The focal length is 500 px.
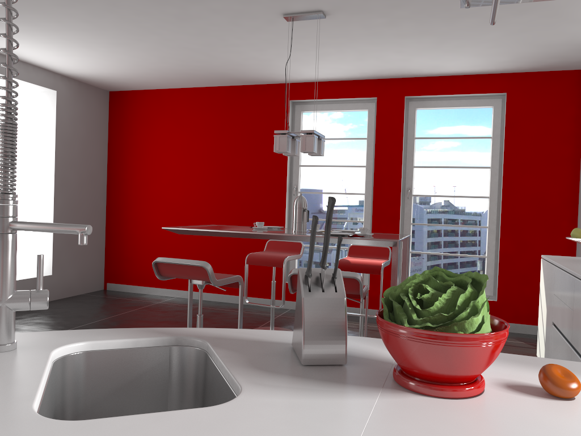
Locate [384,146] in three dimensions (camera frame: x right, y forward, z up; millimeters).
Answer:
(1022, 5445, 777)

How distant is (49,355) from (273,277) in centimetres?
369

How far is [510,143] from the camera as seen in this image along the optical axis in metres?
5.05

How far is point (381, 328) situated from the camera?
0.88 meters

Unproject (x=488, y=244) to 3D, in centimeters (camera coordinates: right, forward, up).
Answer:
(206, 522, -27)

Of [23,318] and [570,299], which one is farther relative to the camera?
[23,318]

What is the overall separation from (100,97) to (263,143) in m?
2.27

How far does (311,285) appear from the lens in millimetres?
1012

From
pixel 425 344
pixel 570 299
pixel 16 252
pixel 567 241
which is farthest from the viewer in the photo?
pixel 567 241

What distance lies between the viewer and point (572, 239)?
3.45 metres

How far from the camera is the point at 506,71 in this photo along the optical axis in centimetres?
501

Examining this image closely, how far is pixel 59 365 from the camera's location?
3.39 feet

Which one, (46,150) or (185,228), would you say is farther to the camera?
(46,150)

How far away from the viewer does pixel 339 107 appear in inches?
225

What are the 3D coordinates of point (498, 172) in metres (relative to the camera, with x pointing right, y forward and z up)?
(2.14, 5.19, 0.47)

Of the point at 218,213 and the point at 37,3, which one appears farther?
the point at 218,213

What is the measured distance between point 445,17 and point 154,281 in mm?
4558

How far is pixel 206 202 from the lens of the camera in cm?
614

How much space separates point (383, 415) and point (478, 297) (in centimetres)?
26

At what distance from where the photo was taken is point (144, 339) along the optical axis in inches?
44.4

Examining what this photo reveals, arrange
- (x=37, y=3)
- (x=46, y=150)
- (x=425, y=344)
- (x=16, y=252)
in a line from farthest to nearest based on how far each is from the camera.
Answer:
(x=46, y=150) → (x=37, y=3) → (x=16, y=252) → (x=425, y=344)

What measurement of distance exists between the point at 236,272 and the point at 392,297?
5.17m

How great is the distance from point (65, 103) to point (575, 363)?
6.01 metres
